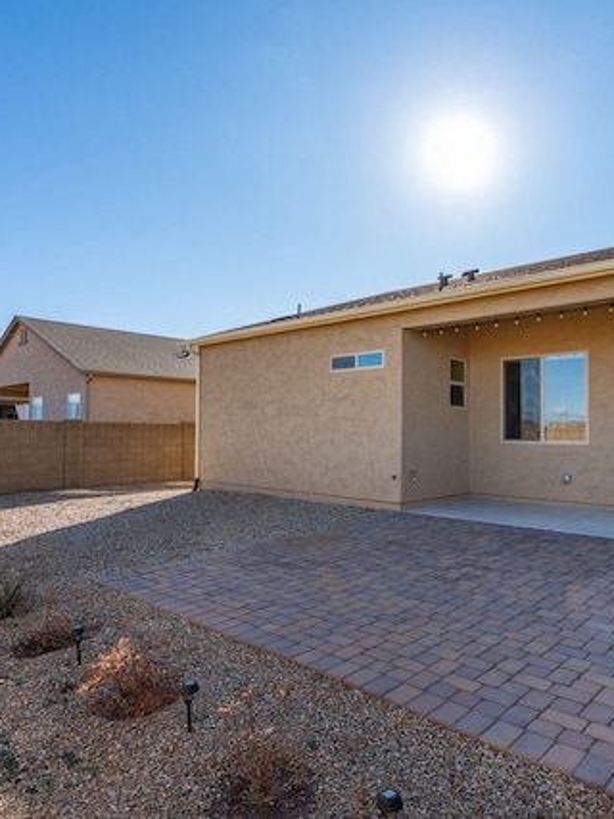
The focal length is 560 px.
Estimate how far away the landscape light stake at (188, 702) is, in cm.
284.0
